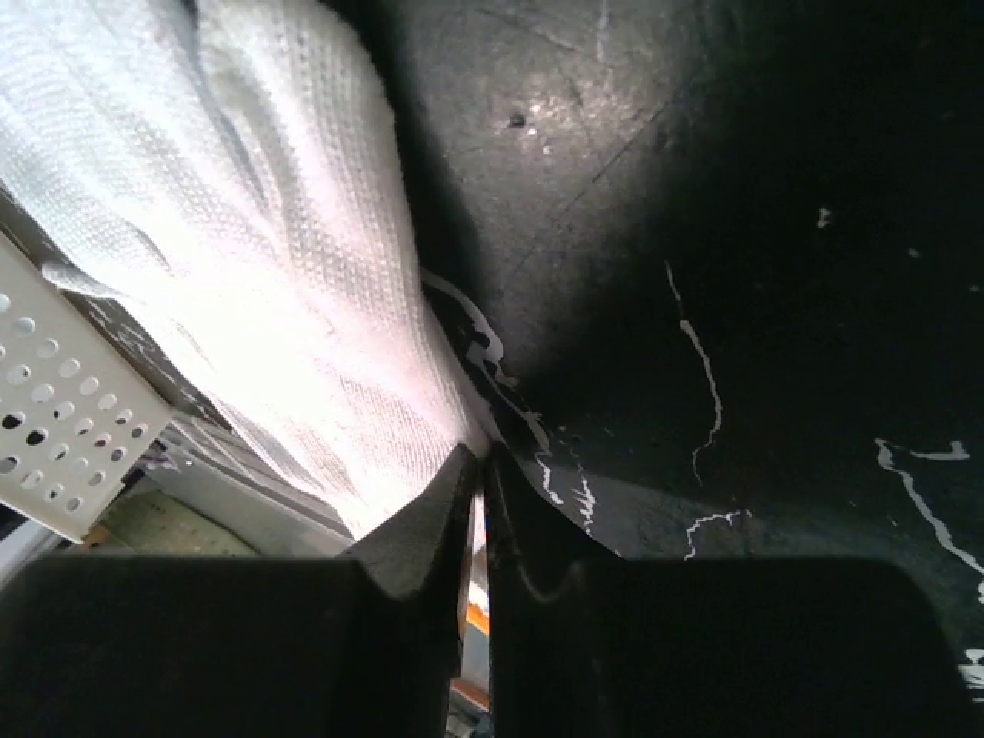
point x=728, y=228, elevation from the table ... 0.0 centimeters
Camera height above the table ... 6.0 centimeters
